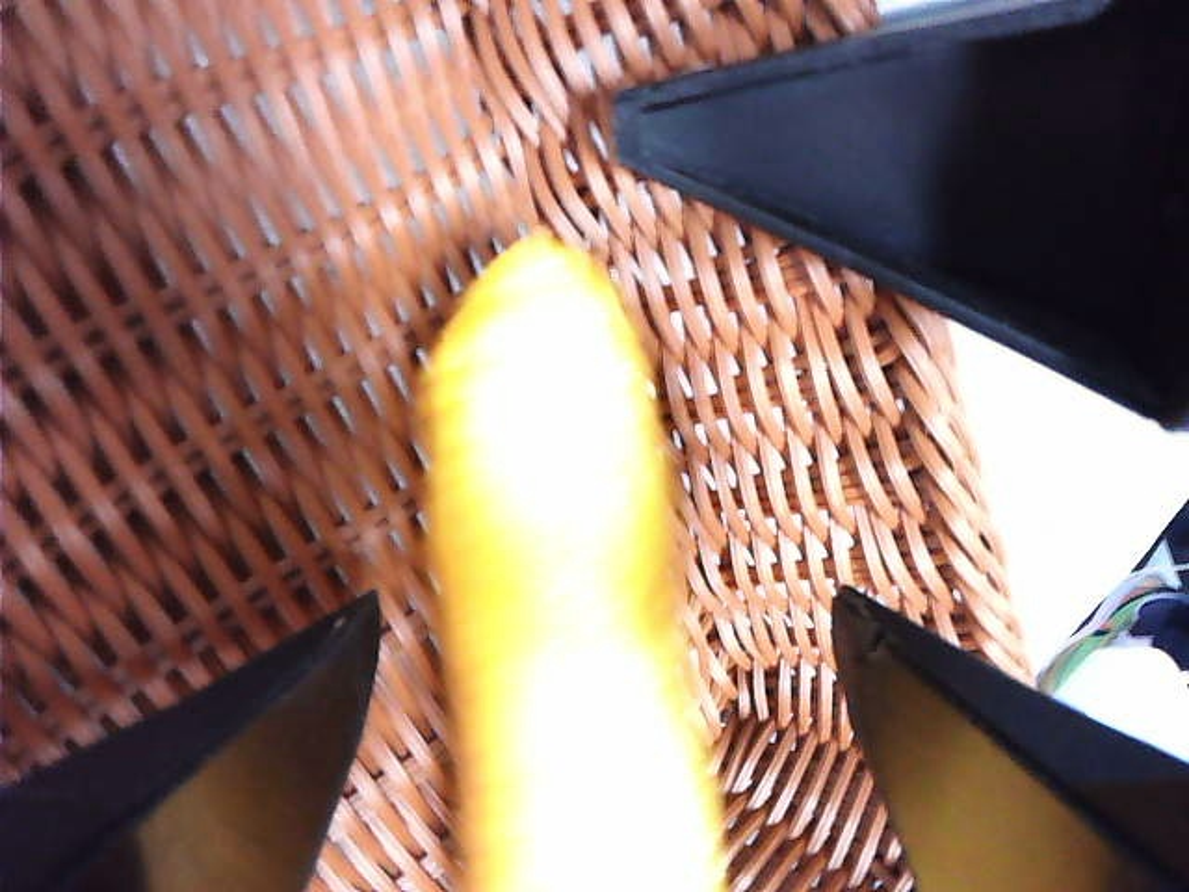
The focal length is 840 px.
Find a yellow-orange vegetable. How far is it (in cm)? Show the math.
Pixel: (587, 790)
Edge pixels: (439, 582), (672, 559)
Span in pixels = √((672 - 439)² + (582 - 559)²) = 234 px
Real span ≈ 3.5 cm
Distance = focal length · real span / span in pixels = 840 · 3.5 / 234 = 12.6 cm
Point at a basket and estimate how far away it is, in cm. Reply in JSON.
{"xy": [262, 190], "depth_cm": 12.0}
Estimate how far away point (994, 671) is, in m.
0.09
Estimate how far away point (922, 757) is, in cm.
8.7
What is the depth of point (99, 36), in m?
0.11
